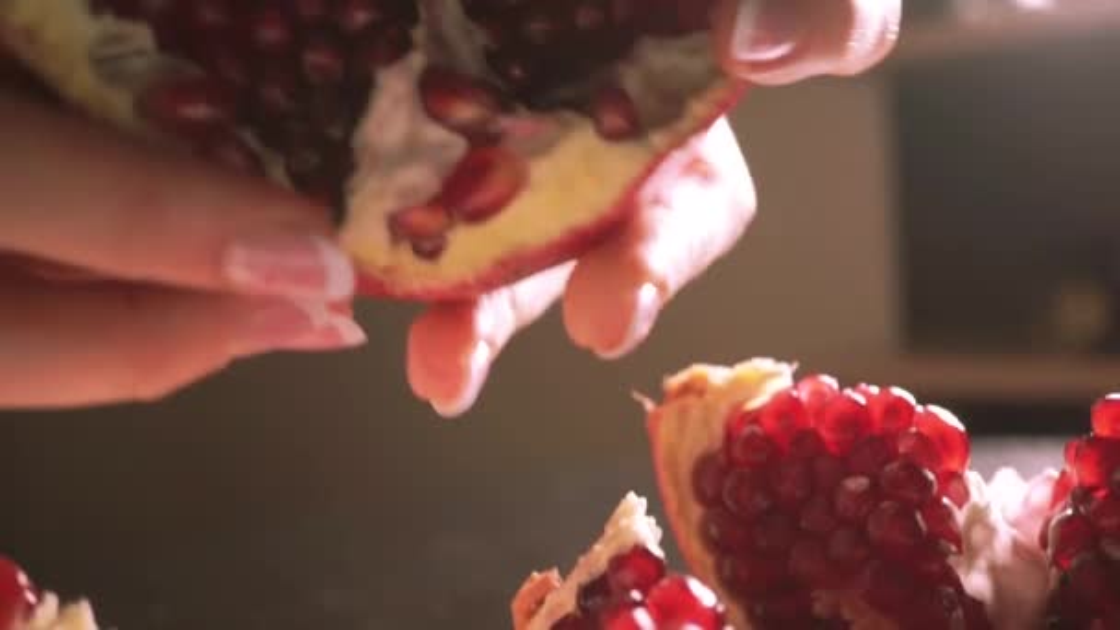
What depth does the camera see the pomegranate seed seen at <188, 105> at? -> 252 mm.
What's the span of the pomegranate seed seen at <188, 105> along its longest direction? -> 10 mm.
How wide is the pomegranate seed seen at <188, 105> where the fingers would close on it? -> 6 mm.
